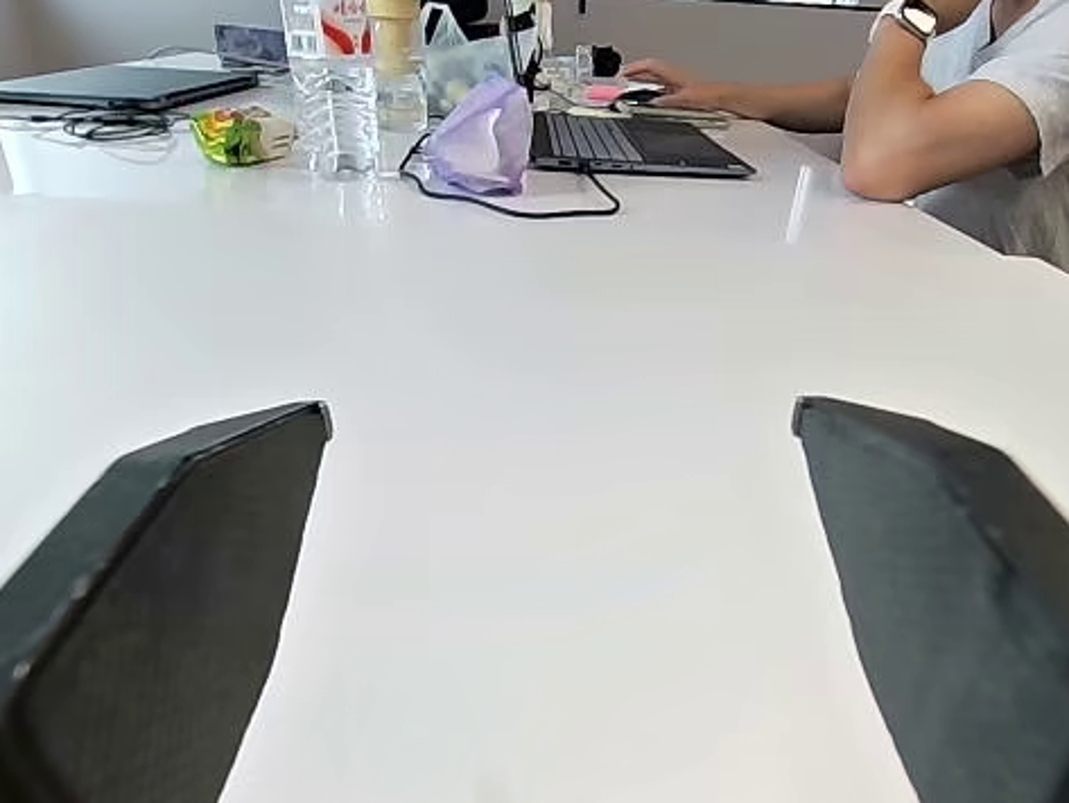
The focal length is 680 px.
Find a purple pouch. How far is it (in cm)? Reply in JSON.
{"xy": [475, 152], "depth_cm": 59.2}
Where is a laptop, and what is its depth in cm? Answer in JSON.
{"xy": [570, 143], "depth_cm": 78.4}
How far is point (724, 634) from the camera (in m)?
0.204
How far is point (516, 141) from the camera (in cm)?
60.8
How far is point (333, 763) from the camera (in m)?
0.161
